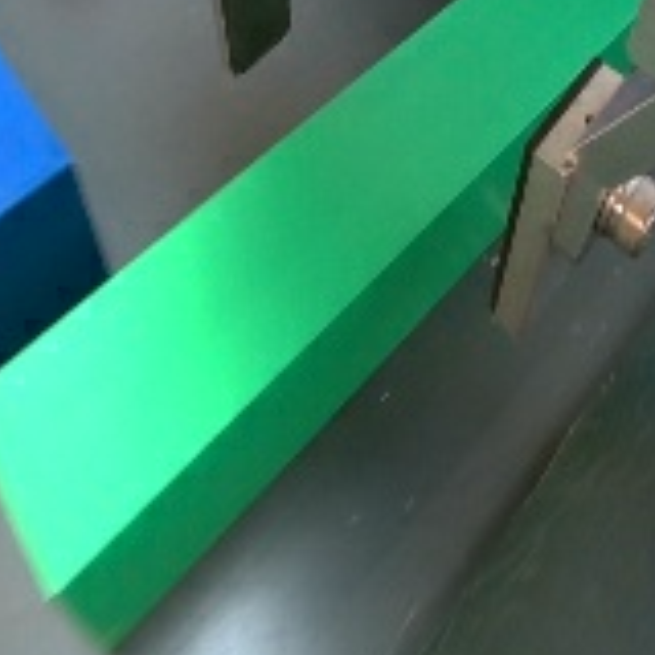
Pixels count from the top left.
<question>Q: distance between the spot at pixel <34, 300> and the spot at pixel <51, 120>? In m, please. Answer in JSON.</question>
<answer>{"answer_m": 0.062}</answer>
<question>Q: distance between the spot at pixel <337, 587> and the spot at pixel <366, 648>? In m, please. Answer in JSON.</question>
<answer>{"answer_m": 0.012}</answer>
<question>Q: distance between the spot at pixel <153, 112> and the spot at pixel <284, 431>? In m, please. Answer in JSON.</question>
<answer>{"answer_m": 0.104}</answer>
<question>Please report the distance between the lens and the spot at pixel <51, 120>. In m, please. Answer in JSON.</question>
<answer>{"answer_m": 0.206}</answer>
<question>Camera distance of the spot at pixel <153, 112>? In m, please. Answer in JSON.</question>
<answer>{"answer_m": 0.208}</answer>
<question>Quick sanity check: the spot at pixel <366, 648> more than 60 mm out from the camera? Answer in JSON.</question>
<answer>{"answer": true}</answer>
